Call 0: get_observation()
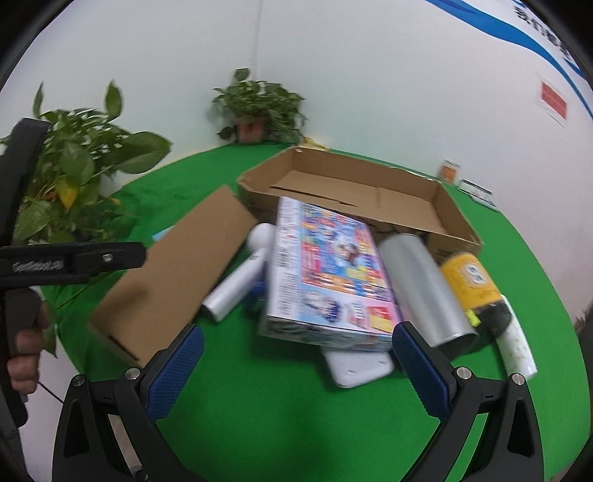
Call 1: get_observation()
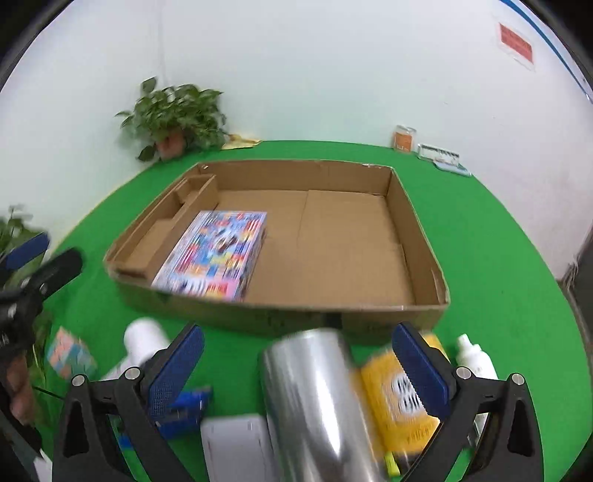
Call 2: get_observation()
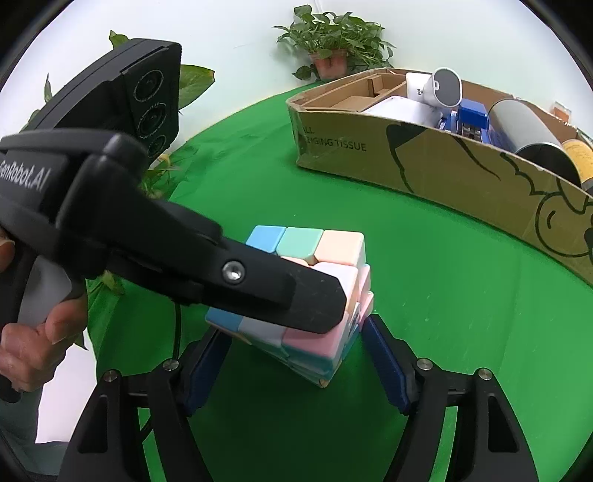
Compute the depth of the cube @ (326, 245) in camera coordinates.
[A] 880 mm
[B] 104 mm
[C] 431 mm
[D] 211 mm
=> [B]
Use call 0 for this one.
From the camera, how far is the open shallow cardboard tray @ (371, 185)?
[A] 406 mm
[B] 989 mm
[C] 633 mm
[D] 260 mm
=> [C]
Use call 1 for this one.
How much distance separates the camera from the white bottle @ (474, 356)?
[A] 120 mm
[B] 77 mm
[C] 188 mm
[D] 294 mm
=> [C]
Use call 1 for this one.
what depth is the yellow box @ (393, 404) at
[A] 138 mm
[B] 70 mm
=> [A]
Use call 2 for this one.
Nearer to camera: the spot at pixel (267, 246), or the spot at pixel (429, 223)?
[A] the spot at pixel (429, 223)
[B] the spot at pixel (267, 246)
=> [B]
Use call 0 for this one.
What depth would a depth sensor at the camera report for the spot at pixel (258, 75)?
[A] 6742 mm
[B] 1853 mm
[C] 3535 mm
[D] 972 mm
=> [D]
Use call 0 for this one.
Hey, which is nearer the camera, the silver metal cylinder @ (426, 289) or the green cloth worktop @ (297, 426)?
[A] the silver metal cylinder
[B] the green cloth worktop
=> [B]
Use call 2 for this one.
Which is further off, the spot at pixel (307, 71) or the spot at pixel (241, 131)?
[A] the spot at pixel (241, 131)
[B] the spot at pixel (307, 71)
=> [B]
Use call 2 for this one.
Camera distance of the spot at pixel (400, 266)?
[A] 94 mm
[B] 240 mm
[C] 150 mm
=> [C]
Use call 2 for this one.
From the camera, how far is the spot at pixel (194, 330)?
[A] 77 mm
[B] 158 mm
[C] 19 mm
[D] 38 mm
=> [B]
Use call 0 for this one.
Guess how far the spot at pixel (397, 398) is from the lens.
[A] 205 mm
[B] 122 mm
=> [A]
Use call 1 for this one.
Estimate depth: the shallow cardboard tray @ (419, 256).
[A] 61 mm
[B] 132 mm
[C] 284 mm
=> [C]
